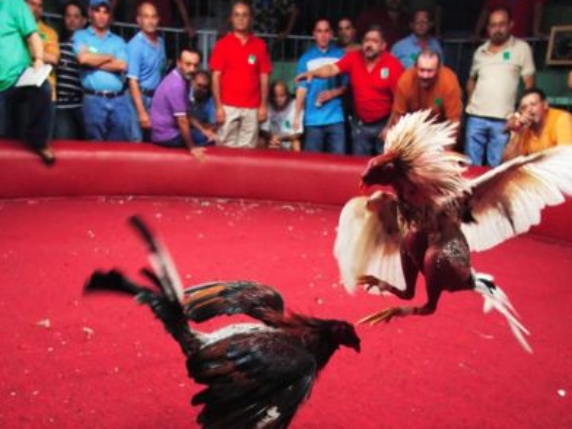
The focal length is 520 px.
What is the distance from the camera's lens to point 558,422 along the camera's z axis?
1.45 metres

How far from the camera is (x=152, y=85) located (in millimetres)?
4399

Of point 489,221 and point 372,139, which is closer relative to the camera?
point 489,221

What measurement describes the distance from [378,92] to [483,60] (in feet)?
2.69

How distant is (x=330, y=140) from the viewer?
4.42 meters

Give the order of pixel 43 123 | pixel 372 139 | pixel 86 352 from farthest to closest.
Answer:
1. pixel 372 139
2. pixel 43 123
3. pixel 86 352

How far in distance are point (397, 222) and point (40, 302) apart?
1597mm

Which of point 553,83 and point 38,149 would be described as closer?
point 38,149

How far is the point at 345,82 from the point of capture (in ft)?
14.2

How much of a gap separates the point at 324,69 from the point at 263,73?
1.67 ft

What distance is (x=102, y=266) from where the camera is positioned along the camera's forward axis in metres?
2.54

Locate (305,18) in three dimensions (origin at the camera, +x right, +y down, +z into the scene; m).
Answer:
(0.24, -2.32, 6.16)

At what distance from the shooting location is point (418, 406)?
151cm

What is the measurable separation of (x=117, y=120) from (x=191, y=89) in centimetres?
66

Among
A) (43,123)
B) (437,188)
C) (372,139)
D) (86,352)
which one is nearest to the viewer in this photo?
(437,188)

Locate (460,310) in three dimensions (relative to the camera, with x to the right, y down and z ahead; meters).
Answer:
(0.75, 0.41, 2.17)

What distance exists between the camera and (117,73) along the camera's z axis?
414 centimetres

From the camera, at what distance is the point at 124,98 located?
4227mm

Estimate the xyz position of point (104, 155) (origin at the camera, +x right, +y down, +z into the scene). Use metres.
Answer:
(-1.26, -0.41, 3.69)

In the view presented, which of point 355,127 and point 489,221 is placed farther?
point 355,127

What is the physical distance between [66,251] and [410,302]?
1.73 meters

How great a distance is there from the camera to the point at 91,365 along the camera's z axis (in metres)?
1.69

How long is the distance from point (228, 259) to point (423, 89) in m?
1.93
